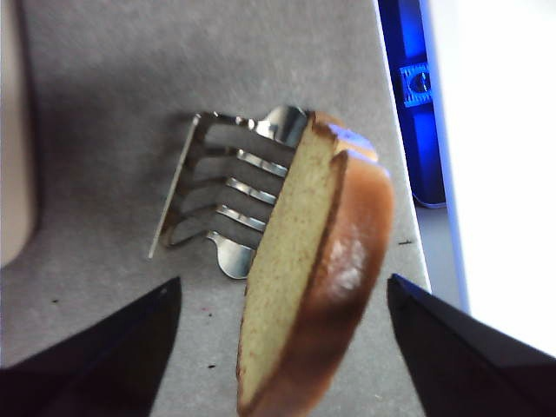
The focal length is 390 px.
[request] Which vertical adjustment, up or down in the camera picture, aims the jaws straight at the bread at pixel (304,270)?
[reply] Camera frame says up.
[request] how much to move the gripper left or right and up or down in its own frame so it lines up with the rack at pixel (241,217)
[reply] Go 2.8 cm left and 2.3 cm down.
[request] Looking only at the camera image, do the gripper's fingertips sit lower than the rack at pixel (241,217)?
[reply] Yes.
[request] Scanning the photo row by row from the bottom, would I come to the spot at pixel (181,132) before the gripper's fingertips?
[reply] No.
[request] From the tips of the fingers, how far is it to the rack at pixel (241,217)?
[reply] 12.9 cm from the fingertips.
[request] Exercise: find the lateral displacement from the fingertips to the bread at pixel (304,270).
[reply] 0.6 cm right, approximately.
